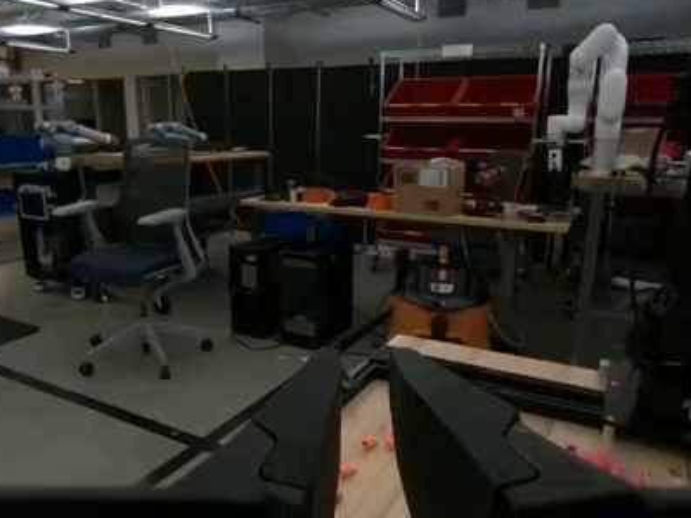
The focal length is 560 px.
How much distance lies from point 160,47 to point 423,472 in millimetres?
6324

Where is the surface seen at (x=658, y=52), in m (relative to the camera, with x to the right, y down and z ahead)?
(2.088, -1.373, 3.847)

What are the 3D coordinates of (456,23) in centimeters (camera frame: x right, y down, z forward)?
(98.6, -210.5, 512.3)

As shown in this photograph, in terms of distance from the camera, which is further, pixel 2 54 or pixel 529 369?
pixel 2 54

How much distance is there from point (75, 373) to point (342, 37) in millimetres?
4089

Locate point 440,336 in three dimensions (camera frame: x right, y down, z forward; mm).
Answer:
(435, 359, 2585)

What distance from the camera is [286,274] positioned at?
311.8 cm

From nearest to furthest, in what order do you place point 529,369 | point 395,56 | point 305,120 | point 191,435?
point 529,369
point 191,435
point 395,56
point 305,120

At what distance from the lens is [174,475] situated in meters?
1.900

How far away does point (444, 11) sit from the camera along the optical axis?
516.0 cm

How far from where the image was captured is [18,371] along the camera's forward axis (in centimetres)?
268.2

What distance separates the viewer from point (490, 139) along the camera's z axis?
3.681 meters

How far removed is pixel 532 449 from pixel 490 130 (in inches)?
150.24

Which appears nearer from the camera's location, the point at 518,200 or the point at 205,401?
the point at 205,401

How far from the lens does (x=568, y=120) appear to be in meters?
2.301

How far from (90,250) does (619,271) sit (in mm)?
2942

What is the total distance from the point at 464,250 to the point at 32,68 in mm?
5173

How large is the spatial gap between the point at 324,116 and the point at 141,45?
224.3 centimetres

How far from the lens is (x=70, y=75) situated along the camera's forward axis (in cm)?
575.0

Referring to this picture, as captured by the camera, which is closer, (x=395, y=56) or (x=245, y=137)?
(x=395, y=56)

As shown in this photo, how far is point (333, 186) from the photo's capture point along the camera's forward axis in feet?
16.326

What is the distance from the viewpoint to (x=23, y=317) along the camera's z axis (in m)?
3.442

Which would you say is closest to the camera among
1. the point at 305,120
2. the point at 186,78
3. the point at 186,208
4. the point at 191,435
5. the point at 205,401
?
the point at 191,435
